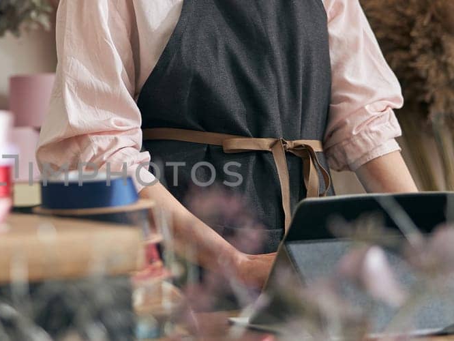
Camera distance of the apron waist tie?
2.89 metres.
